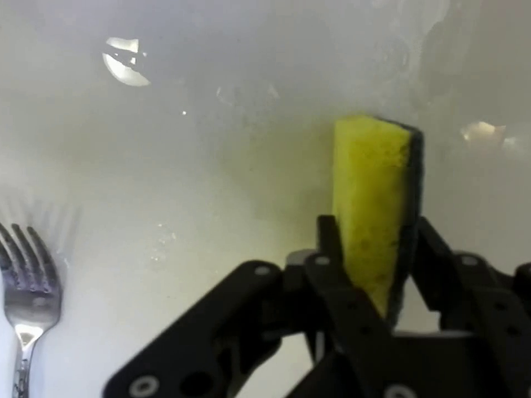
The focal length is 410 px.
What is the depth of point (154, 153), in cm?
18.8
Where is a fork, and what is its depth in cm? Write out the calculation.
Position in the image: (29, 272)
Opposite edges: (4, 308), (61, 297)
Size in the image = sqrt((61 - 4)^2 + (308 - 297)^2) = 58 px
True size: about 2.8 cm
Depth = focal length * true size / size in the image = 410 * 2.8 / 58 = 19.8 cm
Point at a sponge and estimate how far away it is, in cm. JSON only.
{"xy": [378, 145], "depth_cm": 13.5}
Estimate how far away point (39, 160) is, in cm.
18.4
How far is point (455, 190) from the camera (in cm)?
20.6
